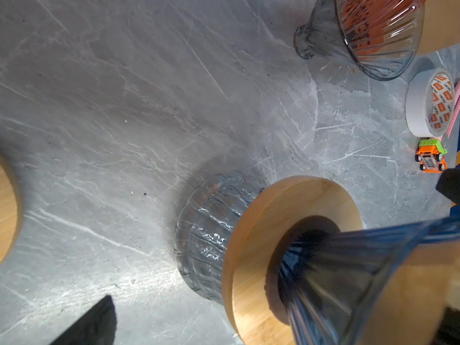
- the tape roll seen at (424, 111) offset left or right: Right 0.278 m
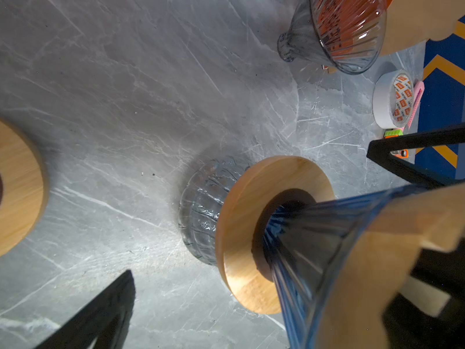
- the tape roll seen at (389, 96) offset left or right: Right 0.272 m
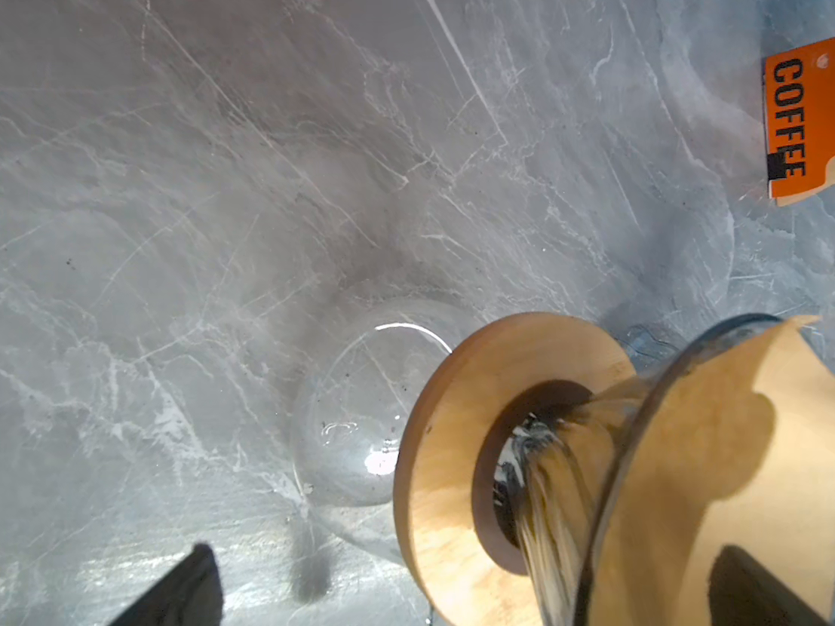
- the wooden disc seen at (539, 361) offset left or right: Right 0.025 m
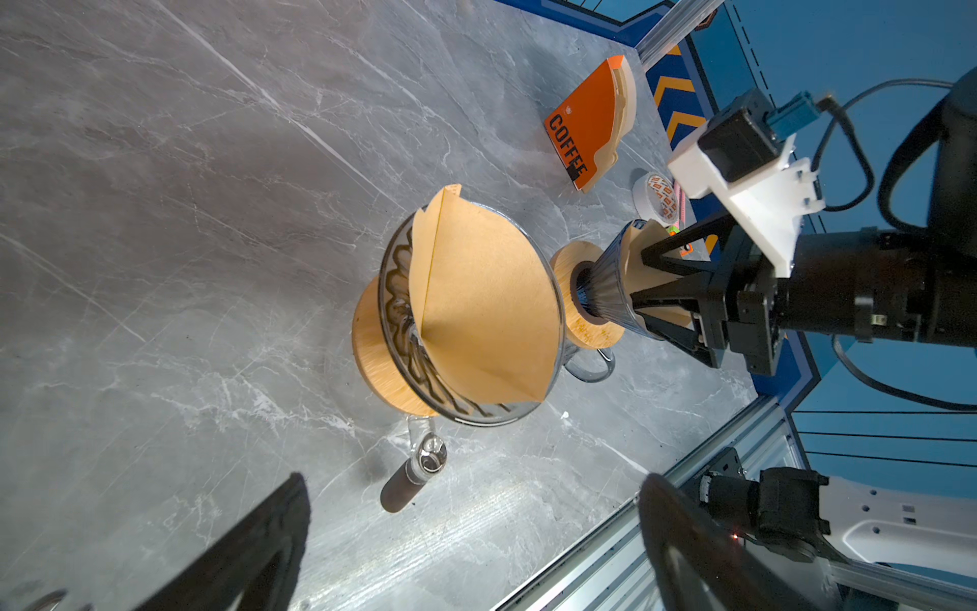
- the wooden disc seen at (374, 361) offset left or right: Left 0.058 m
